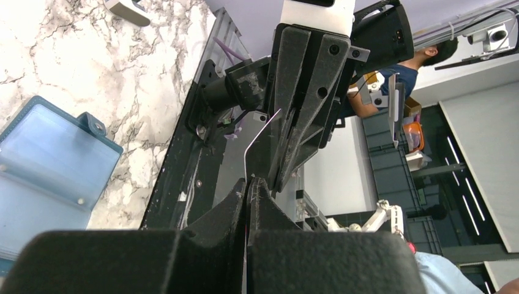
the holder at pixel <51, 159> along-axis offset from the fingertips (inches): 3.1
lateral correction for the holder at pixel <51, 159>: left
